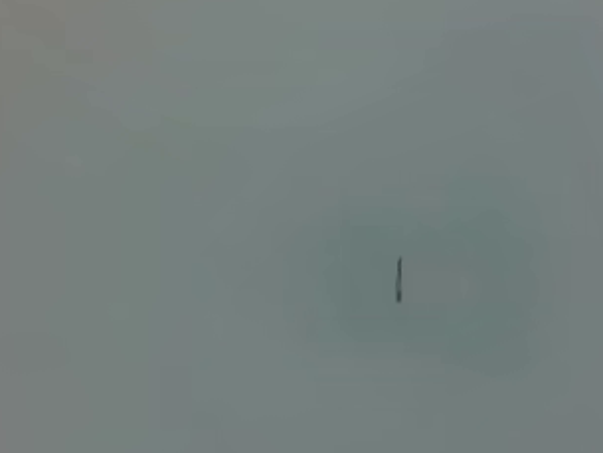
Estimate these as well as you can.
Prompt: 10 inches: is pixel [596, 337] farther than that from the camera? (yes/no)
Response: yes

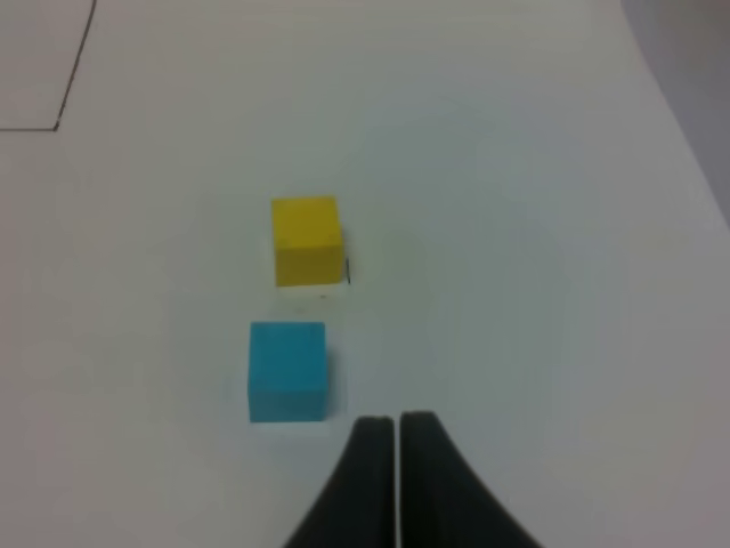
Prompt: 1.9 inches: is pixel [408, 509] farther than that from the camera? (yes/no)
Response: yes

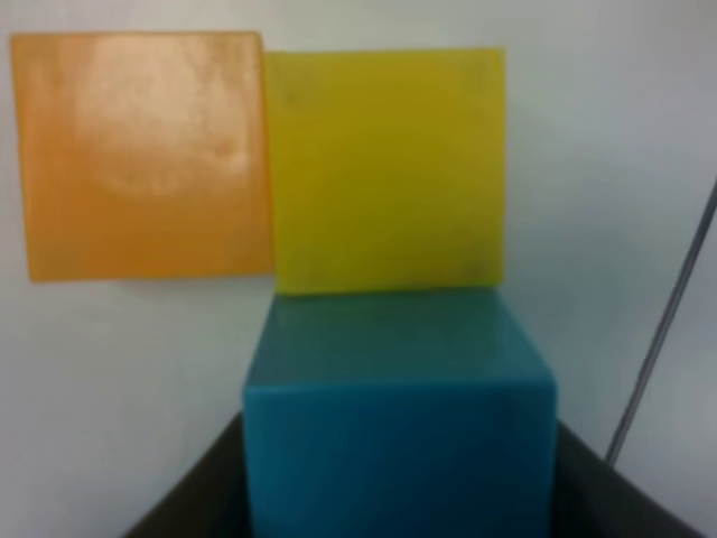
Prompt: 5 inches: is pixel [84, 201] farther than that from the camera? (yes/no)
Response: no

